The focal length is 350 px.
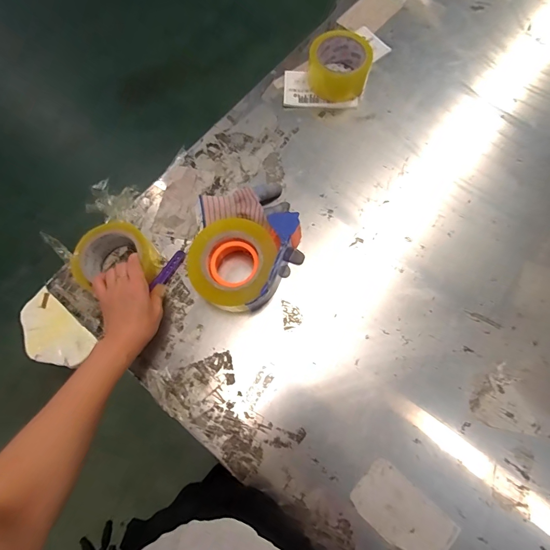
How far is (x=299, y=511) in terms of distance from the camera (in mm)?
447

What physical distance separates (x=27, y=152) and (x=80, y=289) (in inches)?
53.72

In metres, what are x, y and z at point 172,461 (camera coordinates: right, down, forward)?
(-0.377, 0.681, 1.280)

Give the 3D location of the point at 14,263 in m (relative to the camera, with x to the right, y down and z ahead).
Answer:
(-1.094, -0.049, 1.468)

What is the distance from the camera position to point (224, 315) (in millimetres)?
525

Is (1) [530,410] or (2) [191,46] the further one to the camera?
(2) [191,46]

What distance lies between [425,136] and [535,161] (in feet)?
0.60

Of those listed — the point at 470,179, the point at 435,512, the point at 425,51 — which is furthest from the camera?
the point at 425,51

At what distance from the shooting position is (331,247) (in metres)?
0.56

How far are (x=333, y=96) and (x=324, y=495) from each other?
62.6 cm

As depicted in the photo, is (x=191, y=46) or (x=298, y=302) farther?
(x=191, y=46)

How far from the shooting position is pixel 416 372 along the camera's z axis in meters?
0.50

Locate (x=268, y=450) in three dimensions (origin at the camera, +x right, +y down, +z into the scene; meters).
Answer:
(-0.009, 0.237, 0.472)

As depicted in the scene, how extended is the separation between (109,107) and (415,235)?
1.60 metres

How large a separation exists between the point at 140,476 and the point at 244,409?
102.5 centimetres

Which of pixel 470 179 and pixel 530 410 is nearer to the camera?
pixel 530 410

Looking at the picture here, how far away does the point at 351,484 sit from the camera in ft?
1.51

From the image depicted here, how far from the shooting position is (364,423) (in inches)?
18.96

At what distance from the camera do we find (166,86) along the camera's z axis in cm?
168.8

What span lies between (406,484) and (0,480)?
1.472 feet

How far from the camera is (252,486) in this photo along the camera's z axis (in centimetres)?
45.6

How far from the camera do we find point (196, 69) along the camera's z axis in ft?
5.53

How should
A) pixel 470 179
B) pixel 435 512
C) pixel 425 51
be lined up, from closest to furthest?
1. pixel 435 512
2. pixel 470 179
3. pixel 425 51
